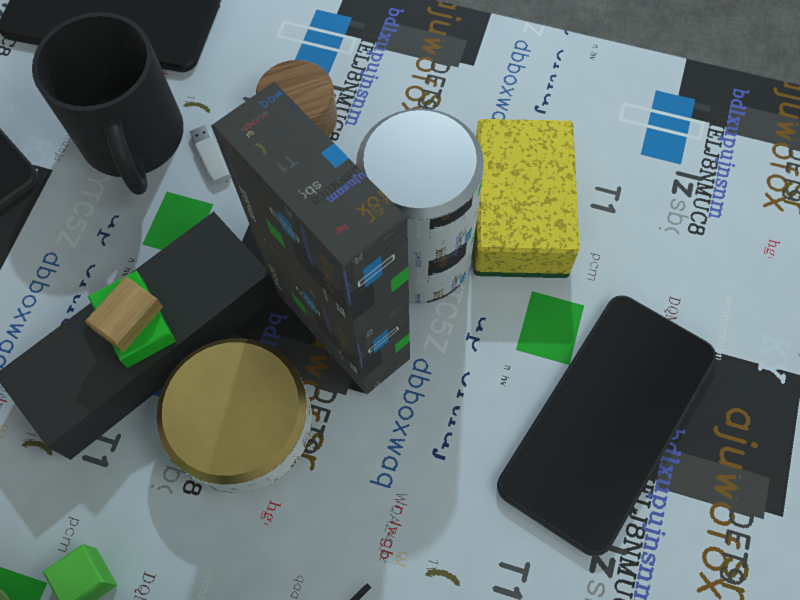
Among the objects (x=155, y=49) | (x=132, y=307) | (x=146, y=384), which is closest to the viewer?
(x=132, y=307)

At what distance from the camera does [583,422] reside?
0.505m

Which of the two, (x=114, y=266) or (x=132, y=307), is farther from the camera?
(x=114, y=266)

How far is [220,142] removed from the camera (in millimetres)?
382

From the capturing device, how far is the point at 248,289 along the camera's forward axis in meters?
0.511

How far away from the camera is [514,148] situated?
21.23 inches

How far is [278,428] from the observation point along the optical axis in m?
0.479

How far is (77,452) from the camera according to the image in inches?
20.04

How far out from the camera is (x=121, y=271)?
55.6 centimetres

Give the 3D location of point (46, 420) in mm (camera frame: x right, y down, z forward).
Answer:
(-198, 67, 483)

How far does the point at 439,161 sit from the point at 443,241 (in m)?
0.045

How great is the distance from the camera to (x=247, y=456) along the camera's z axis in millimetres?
474

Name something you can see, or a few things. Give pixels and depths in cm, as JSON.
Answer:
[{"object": "sponge", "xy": [527, 199], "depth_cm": 52.5}, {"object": "box", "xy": [322, 233], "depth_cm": 35.4}]

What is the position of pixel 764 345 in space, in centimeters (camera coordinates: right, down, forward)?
(22.4, 2.8, 53.0)

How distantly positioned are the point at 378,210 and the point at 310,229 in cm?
2.9

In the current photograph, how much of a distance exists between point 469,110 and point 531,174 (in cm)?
9.1

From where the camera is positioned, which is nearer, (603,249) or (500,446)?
(500,446)

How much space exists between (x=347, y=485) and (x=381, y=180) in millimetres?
181
